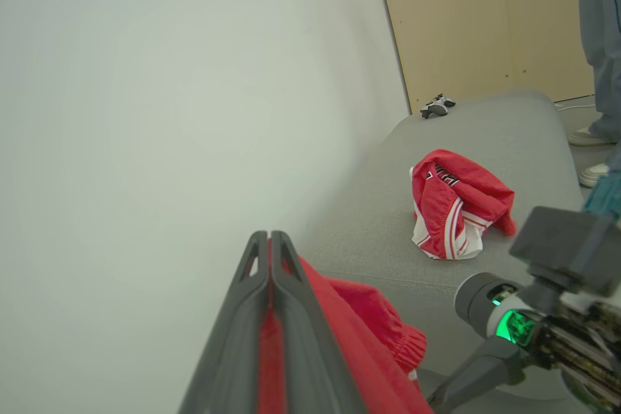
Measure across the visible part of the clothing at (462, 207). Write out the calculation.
True size ≈ 18.7 cm
Opposite edges: (461, 156), (464, 258)
Size in the image = sqrt((464 - 461)^2 + (258 - 156)^2) = 102 px
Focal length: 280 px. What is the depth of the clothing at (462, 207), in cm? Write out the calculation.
Distance = focal length * true size / size in the image = 280 * 18.7 / 102 = 51.3 cm
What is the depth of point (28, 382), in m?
0.551
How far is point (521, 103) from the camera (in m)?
1.060
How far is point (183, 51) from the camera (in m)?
0.764
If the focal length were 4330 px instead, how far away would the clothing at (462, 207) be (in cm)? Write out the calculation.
Distance = focal length * true size / size in the image = 4330 * 18.7 / 102 = 793.8 cm
